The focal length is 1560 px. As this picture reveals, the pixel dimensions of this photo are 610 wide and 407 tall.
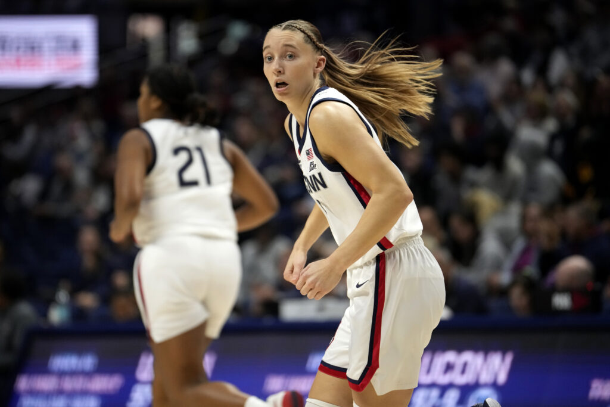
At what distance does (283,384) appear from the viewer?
33.9ft

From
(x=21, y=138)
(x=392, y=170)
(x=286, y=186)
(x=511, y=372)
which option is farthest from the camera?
(x=21, y=138)

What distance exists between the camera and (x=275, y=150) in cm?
2220

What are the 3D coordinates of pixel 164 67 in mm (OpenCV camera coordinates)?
(-795, -766, 8797)

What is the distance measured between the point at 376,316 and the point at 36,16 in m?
28.1

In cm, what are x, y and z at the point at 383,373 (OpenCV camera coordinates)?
(27, 58, 532)

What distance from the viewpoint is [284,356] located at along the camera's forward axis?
10422 millimetres

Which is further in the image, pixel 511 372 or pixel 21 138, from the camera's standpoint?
pixel 21 138

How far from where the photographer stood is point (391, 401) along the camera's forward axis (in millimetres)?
5414

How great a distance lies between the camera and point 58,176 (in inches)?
970

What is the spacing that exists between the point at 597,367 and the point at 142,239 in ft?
9.10

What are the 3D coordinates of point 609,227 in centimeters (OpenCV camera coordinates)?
(265, 21, 1356)

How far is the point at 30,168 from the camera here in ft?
86.3

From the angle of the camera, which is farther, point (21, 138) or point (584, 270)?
point (21, 138)

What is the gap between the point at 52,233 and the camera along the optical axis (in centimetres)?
2356

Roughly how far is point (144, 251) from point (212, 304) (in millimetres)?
472

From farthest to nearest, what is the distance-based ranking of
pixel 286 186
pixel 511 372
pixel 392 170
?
pixel 286 186
pixel 511 372
pixel 392 170

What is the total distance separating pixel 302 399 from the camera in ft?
22.9

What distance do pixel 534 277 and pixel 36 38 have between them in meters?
22.8

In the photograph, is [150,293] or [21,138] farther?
[21,138]

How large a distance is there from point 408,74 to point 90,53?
27357 millimetres

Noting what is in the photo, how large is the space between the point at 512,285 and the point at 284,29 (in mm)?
6167

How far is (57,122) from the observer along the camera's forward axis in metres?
29.5
